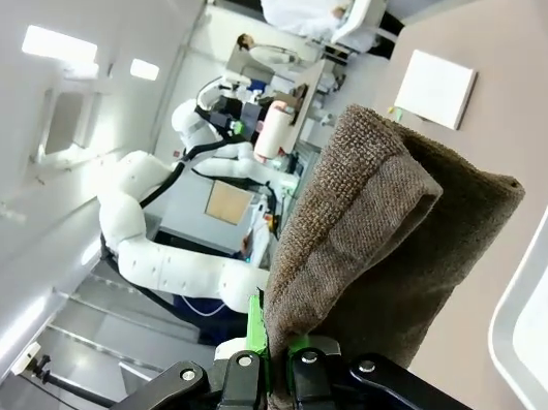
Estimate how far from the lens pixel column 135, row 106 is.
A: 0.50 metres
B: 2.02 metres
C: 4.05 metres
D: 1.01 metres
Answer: C
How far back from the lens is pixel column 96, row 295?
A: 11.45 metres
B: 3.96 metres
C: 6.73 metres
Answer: B
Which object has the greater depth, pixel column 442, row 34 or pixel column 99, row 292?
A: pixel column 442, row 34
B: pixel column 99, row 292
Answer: B
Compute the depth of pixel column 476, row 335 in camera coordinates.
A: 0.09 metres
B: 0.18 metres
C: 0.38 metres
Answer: C
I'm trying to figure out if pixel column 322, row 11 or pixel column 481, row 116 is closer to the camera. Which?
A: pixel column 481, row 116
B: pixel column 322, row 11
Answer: A
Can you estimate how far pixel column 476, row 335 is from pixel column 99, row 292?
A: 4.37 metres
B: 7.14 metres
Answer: A
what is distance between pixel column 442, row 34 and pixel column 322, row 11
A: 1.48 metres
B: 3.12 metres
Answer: A
